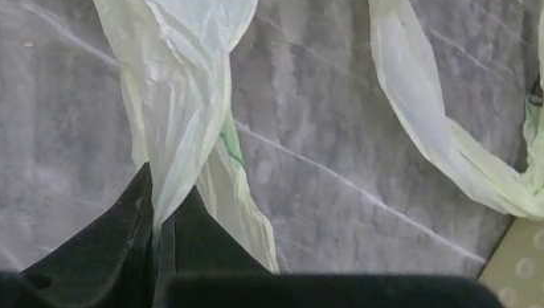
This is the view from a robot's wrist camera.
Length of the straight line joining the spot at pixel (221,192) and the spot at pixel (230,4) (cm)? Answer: Just about 11.5 cm.
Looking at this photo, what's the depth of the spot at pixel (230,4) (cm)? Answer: 12.0 cm, roughly.
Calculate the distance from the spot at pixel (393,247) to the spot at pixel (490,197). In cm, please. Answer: It comes to 4.6 cm.
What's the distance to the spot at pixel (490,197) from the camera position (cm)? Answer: That's 26.3 cm.
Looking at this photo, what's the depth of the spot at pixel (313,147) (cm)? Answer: Approximately 24.6 cm.
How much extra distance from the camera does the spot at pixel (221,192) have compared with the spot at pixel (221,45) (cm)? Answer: 10.5 cm behind.
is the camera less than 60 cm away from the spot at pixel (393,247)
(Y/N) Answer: Y.
